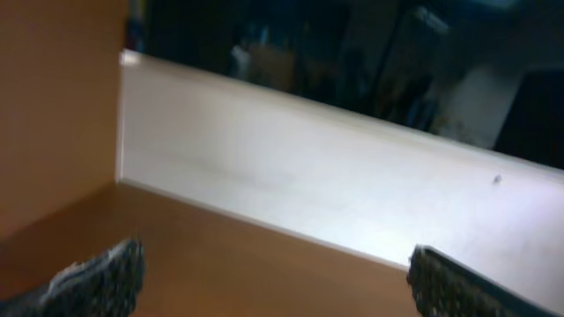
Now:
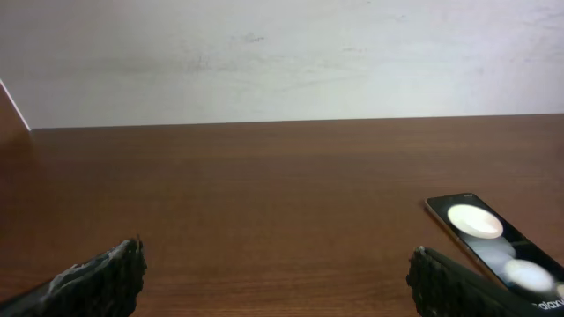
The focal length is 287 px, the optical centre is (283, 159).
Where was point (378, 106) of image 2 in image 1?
[359, 243]
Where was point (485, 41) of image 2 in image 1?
[438, 226]
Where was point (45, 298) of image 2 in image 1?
on the gripper
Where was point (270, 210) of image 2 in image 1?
[267, 301]
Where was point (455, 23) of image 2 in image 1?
[420, 209]
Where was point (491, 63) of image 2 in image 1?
[441, 241]
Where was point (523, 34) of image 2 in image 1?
[463, 230]
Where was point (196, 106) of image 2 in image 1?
[236, 202]
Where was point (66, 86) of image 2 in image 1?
[158, 162]
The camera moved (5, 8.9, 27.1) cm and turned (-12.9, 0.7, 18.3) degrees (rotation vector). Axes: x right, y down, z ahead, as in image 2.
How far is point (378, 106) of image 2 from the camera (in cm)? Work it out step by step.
Same point in image 1: (359, 243)
Lens distortion: small
With the camera's turn undone = (359, 243) rotated by (12.9, -0.7, -18.3) degrees = (365, 151)
Shift in y = 151 − 106 = 45 px
Pixels from centre = 151 − 159 = -8 px
Depth = (focal length × move down − pixels from centre × move ahead) ÷ shift = (287 × 8.9 − (-8) × 27.1) ÷ 45 = (2554.3 − (-216.8)) ÷ 45 = 2771.1 ÷ 45 = 61.6 cm
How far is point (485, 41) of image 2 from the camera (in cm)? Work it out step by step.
Same point in image 1: (438, 226)
Lens distortion: small
With the camera's turn undone = (438, 226) rotated by (12.9, -0.7, -18.3) degrees = (435, 111)
Shift in y = 111 − 41 = 70 px
Pixels from centre = 111 − 159 = -48 px
Depth = (focal length × move down − pixels from centre × move ahead) ÷ shift = (287 × 8.9 − (-48) × 27.1) ÷ 70 = (2554.3 − (-1300.8)) ÷ 70 = 3855.1 ÷ 70 = 55.1 cm
